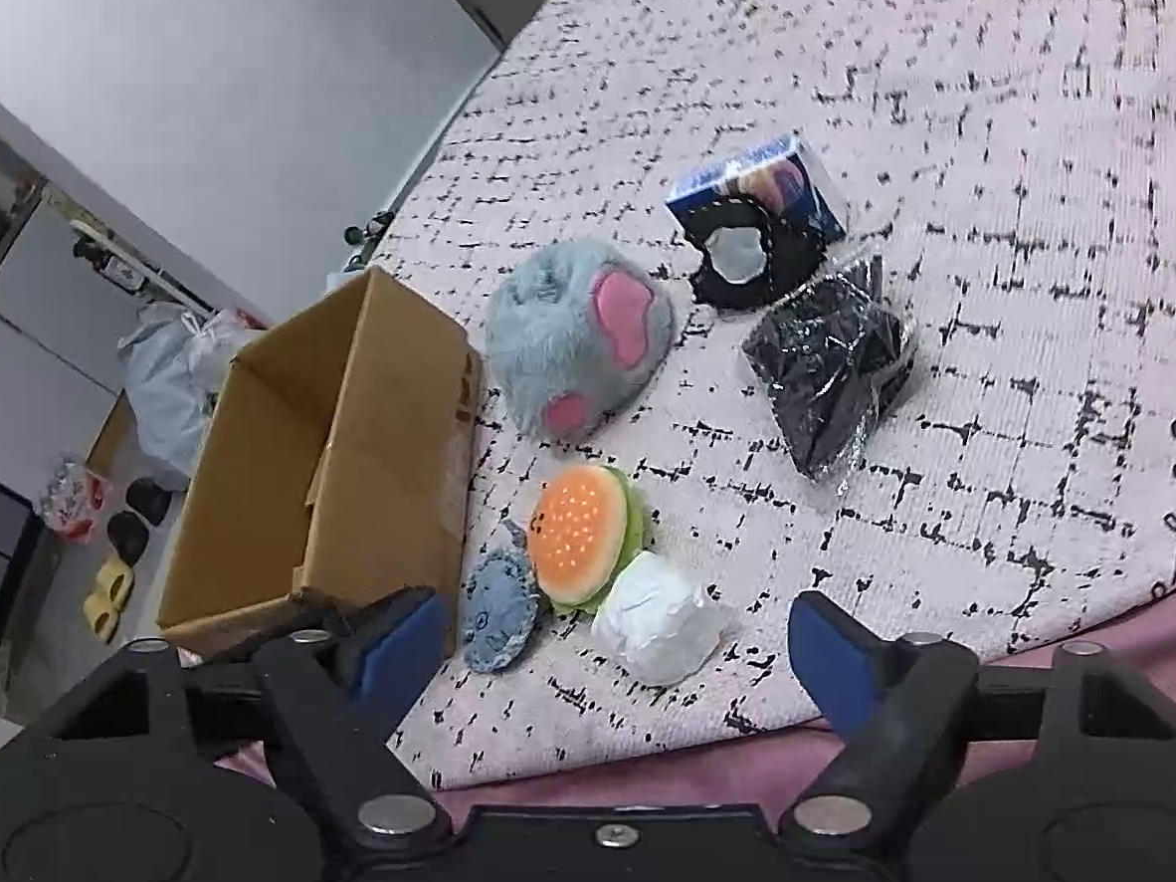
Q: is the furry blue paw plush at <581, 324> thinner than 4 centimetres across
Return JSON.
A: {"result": false}
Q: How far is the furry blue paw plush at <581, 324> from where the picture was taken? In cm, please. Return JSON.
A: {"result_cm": 32.5}
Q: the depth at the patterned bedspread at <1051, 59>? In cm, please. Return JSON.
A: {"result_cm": 28.6}
